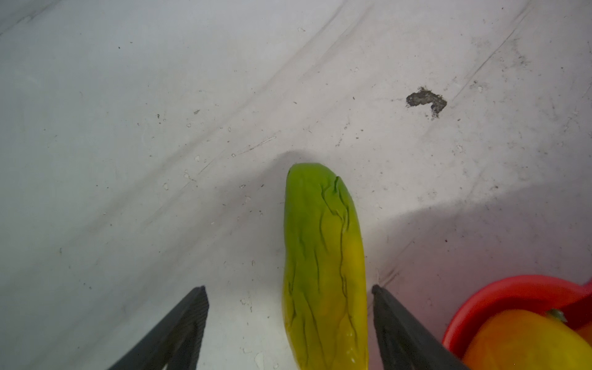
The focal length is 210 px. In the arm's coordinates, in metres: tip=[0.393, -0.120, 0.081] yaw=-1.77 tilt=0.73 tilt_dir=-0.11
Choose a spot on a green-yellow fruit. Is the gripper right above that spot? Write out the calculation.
Green-yellow fruit: pixel (325, 315)
Spot straight below the gripper: (292, 293)
Error right in the image ~ 0.017 m
Error up in the image ~ -0.009 m
Image right, in the arm's axes = (cos(yaw), sin(yaw)) = (cos(-1.77), sin(-1.77)) = (-0.198, -0.980)
Image up, in the arm's axes = (-sin(yaw), cos(yaw)) = (0.980, -0.198)
Move = error right * image right + error up * image up = 0.017 * (-0.198, -0.980) + (-0.009) * (0.980, -0.198) = (-0.012, -0.015) m
New position = tip + move = (0.393, -0.120) + (-0.012, -0.015) = (0.381, -0.135) m
Length of the move = sqrt((-0.012)**2 + (-0.015)**2) = 0.019 m
Lined up (within 0.02 m)? 0.019 < 0.02, so yes
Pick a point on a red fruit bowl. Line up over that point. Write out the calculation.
Red fruit bowl: pixel (537, 293)
Spot straight below the gripper: (292, 293)
Error right in the image ~ 0.118 m
Error up in the image ~ 0.001 m
Image right, in the arm's axes = (cos(yaw), sin(yaw)) = (cos(-1.77), sin(-1.77)) = (-0.198, -0.980)
Image up, in the arm's axes = (-sin(yaw), cos(yaw)) = (0.980, -0.198)
Move = error right * image right + error up * image up = 0.118 * (-0.198, -0.980) + 0.001 * (0.980, -0.198) = (-0.022, -0.116) m
New position = tip + move = (0.393, -0.120) + (-0.022, -0.116) = (0.371, -0.236) m
Length of the move = sqrt((-0.022)**2 + (-0.116)**2) = 0.118 m
Lined up before moving (within 0.02 m)? 0.118 >= 0.02, so no
